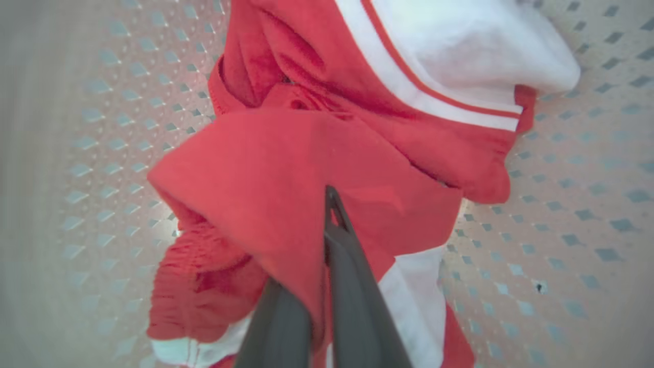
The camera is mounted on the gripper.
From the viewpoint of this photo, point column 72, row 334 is 9.9 centimeters away.
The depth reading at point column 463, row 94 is 14.0 centimeters.
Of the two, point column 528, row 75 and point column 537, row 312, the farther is point column 528, row 75.
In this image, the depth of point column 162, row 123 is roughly 15.7 centimeters.
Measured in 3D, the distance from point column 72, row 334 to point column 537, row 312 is 19.7 centimeters.
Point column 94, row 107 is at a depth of 11.4 centimeters.
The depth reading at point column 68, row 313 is 10.2 centimeters.
